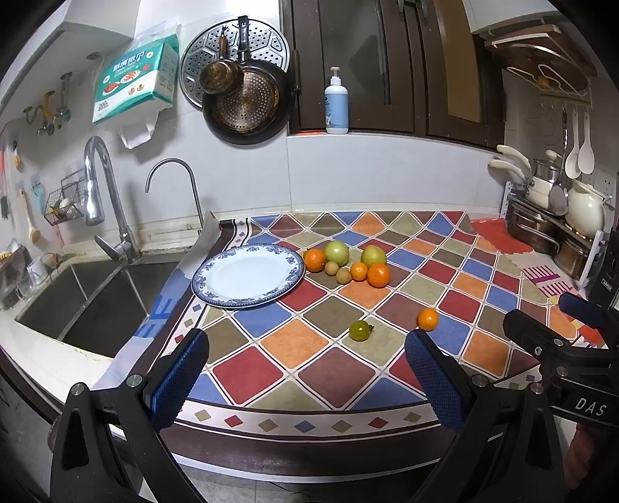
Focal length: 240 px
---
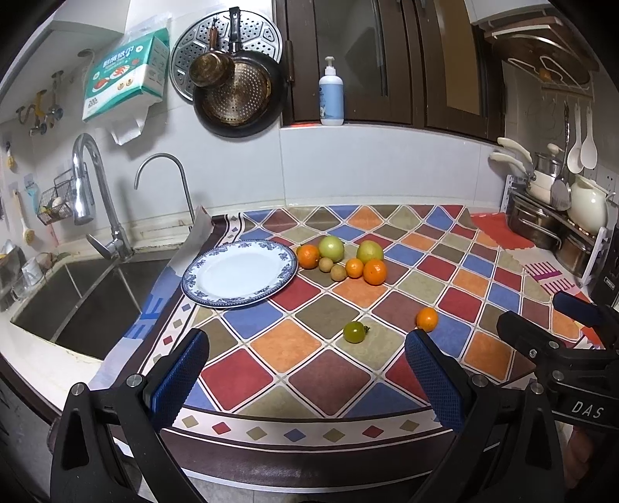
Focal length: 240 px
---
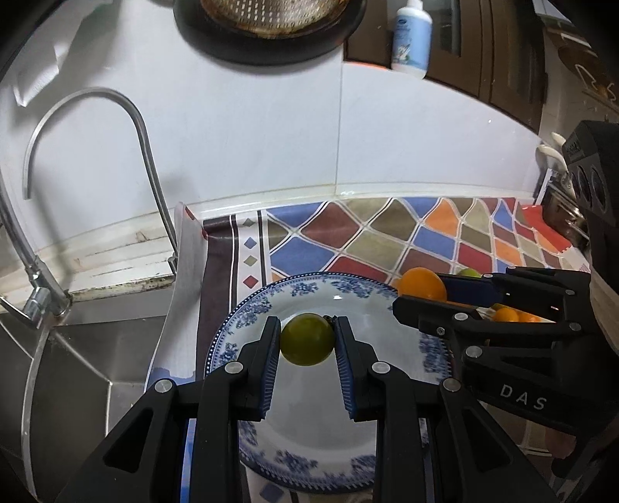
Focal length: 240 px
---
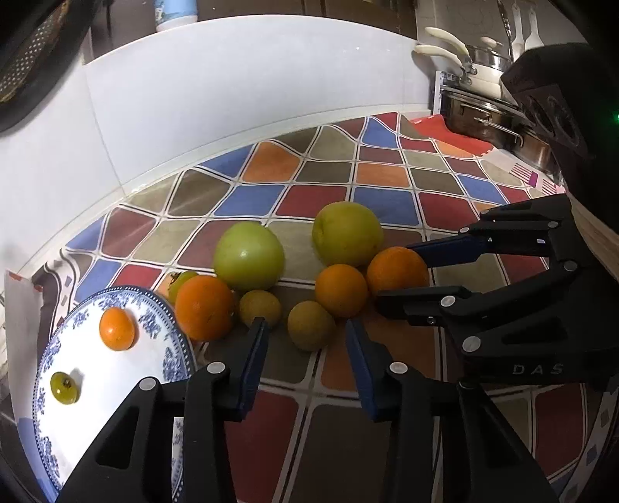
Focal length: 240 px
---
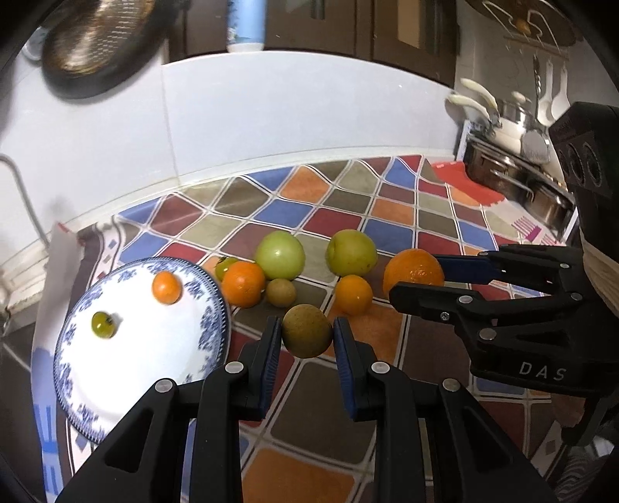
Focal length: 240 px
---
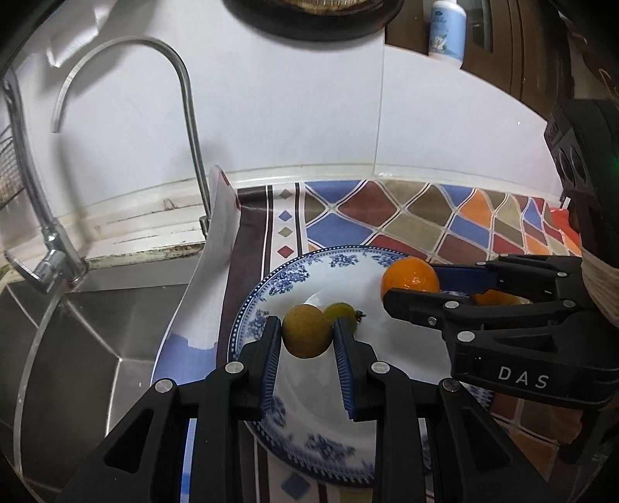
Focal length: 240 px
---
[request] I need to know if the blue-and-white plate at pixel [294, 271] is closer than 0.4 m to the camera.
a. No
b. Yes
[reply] b. Yes
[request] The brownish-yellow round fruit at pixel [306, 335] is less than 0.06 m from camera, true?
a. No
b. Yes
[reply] a. No
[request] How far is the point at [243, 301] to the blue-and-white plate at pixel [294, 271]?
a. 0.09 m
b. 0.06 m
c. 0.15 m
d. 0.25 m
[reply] b. 0.06 m
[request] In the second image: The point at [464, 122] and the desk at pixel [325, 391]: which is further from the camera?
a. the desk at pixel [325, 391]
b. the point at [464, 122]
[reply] b. the point at [464, 122]
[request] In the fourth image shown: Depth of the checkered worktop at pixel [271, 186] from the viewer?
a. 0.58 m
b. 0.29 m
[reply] b. 0.29 m
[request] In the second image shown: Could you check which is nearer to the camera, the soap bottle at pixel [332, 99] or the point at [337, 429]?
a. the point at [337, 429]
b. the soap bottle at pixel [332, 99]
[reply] a. the point at [337, 429]
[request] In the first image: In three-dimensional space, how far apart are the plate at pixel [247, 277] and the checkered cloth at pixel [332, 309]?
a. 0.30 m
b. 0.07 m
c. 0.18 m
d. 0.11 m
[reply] c. 0.18 m
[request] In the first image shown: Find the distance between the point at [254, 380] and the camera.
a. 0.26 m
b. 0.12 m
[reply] a. 0.26 m
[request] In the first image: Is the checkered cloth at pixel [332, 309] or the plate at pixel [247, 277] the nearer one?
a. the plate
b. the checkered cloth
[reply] b. the checkered cloth
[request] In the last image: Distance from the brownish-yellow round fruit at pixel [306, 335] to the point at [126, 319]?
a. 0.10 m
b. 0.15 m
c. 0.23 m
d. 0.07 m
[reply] c. 0.23 m
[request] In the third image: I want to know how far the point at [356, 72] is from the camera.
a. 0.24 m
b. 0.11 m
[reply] a. 0.24 m
